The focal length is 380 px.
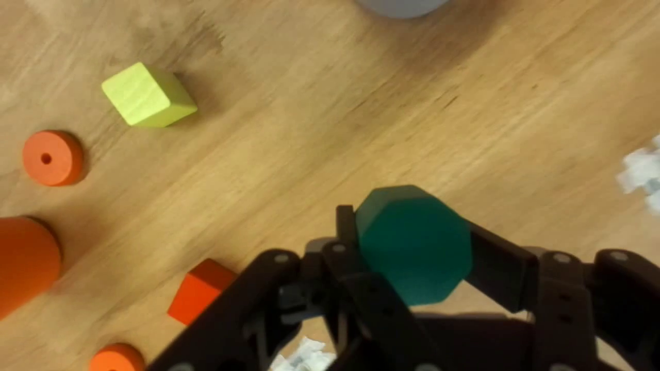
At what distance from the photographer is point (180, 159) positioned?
0.248m

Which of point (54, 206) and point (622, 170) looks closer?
point (622, 170)

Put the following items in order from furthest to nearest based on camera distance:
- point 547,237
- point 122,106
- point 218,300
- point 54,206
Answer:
point 54,206 > point 547,237 > point 122,106 > point 218,300

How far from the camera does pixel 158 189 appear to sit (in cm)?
25.2

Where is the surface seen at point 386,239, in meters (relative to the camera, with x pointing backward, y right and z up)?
(-0.132, 0.019, -0.018)

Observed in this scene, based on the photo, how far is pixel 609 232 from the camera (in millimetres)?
227

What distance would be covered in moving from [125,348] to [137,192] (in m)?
0.114

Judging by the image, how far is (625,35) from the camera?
0.209 metres

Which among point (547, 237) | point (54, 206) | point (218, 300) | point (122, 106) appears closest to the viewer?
point (218, 300)

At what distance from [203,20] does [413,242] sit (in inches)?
7.51

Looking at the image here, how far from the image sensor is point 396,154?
0.764 feet

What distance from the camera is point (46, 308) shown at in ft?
0.904

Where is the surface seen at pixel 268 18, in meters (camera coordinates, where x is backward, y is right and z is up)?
(-0.228, -0.038, 0.102)

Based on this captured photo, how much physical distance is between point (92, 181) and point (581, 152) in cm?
31.1

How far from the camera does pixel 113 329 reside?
27.3 cm

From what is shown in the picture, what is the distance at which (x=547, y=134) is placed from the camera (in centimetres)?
22.2

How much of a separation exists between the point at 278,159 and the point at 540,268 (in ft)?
0.540

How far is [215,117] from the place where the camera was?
24.1 cm

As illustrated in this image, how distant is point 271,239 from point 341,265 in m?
0.142

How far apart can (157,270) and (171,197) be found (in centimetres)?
5.4

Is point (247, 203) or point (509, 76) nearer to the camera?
point (509, 76)

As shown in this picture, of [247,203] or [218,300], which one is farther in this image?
[247,203]

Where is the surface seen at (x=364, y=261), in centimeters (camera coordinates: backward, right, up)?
(-11.9, 1.0, -2.3)
